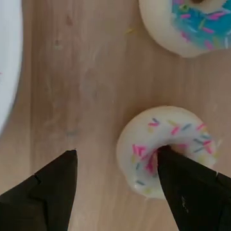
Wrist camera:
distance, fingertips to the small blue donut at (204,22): 2.8 inches
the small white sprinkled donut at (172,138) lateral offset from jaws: right: 1.0 inches
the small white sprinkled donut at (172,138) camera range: 3.8 inches
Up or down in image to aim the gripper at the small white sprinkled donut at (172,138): up
